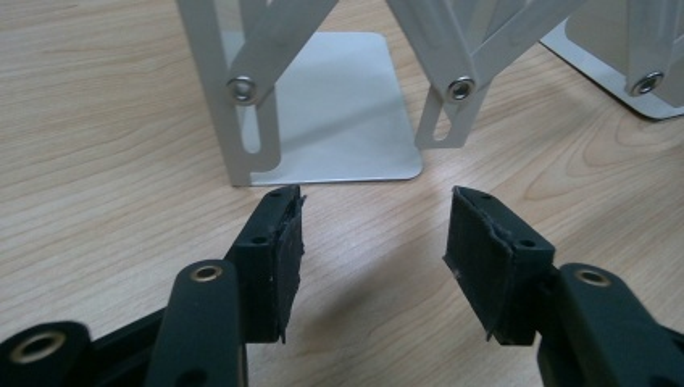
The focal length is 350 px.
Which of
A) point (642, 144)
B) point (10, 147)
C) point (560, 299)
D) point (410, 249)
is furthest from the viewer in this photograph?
point (642, 144)

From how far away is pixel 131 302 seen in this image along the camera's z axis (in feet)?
0.40

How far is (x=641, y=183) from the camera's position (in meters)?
0.17

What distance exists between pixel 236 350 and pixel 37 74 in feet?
0.76

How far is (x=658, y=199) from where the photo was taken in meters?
0.16

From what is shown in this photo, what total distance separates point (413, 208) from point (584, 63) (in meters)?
0.18

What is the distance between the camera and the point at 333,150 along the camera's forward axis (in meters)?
0.17

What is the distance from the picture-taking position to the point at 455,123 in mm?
141

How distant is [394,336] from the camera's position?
118 mm

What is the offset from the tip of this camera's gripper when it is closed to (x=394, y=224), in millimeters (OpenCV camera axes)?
(12, 5, 33)

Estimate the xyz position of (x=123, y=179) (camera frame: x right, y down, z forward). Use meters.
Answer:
(-0.096, -0.006, 0.153)

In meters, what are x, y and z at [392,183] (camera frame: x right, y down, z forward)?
(0.023, -0.005, 0.161)

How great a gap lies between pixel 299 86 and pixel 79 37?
0.15 meters

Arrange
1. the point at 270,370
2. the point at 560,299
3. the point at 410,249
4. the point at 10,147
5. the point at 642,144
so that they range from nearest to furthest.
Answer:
the point at 560,299
the point at 270,370
the point at 410,249
the point at 10,147
the point at 642,144

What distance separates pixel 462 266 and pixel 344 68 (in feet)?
0.52

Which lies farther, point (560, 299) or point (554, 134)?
point (554, 134)

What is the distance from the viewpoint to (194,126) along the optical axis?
0.579ft

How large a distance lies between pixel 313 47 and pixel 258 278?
7.67 inches

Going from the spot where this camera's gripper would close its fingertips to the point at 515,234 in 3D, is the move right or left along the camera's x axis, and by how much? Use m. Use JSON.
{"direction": "right", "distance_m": 0.027}

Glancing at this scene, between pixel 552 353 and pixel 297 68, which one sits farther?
pixel 297 68

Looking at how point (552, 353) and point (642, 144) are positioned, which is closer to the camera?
point (552, 353)

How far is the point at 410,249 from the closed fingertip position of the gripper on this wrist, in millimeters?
35

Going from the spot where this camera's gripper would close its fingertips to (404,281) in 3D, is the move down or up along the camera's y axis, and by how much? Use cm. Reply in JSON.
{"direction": "down", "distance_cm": 2.5}

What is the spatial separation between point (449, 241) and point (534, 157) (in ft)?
0.35

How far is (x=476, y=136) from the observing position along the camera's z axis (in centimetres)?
18.4

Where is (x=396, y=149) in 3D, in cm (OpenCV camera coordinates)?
(2.7, -2.2, 17.4)

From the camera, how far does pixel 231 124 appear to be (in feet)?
0.43
